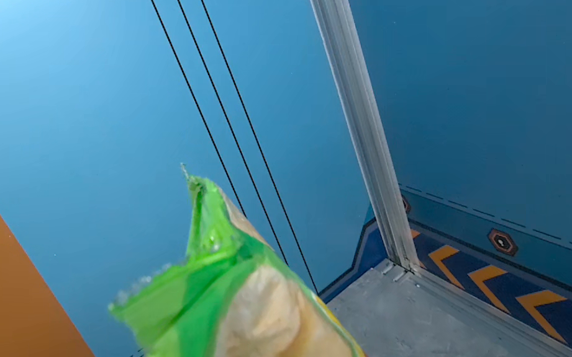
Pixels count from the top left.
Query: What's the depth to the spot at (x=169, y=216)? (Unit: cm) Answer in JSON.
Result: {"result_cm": 66.4}
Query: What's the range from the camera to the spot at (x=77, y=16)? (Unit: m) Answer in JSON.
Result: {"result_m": 0.521}
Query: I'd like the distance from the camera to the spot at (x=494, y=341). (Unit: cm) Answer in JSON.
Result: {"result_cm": 71.3}
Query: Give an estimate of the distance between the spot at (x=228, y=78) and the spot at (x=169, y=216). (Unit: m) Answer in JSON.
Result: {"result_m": 0.232}
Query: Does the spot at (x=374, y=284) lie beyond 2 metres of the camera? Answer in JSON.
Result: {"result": false}
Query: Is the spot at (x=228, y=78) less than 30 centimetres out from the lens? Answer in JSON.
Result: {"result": false}
